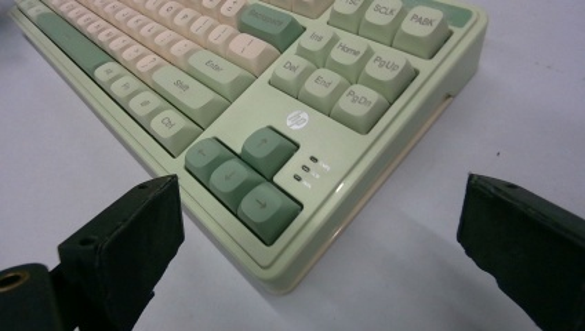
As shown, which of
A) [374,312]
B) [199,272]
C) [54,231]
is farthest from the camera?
[54,231]

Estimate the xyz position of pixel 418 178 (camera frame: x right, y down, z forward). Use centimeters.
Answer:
(5.6, 0.6, 13.1)

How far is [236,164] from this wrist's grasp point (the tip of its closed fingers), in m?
0.033

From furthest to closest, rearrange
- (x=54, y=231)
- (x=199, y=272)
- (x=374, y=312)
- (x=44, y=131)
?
(x=44, y=131) > (x=54, y=231) > (x=199, y=272) > (x=374, y=312)

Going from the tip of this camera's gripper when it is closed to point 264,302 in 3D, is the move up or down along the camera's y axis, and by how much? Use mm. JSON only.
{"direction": "down", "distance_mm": 48}

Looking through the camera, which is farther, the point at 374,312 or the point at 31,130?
the point at 31,130

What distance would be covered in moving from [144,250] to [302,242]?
5.3cm

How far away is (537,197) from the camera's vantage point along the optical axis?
0.230 feet

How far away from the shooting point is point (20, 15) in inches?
10.28

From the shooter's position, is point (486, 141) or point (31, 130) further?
point (31, 130)

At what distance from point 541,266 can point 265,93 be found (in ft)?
0.385

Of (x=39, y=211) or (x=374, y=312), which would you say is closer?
(x=374, y=312)

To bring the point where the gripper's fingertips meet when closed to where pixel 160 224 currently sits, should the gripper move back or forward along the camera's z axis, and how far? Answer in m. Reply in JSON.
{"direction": "back", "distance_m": 0.034}

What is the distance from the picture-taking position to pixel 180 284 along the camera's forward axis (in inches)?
5.08

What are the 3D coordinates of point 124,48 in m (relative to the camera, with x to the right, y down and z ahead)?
(-0.104, -0.072, 0.185)

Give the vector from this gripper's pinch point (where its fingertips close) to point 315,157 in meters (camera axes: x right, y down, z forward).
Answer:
(0.000, -0.009, 0.007)

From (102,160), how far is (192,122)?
0.245 ft

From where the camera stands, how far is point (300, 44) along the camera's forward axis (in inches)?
5.60

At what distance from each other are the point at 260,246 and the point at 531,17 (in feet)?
0.632

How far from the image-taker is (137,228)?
6.9cm

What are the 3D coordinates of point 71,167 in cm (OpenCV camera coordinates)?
(-13.5, 0.1, 18.1)

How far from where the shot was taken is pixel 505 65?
0.501 ft

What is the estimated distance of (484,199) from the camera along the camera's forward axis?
76 mm

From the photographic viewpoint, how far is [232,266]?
128 millimetres

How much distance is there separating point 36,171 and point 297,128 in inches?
6.82

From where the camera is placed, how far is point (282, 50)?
155 mm

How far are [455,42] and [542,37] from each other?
0.069m
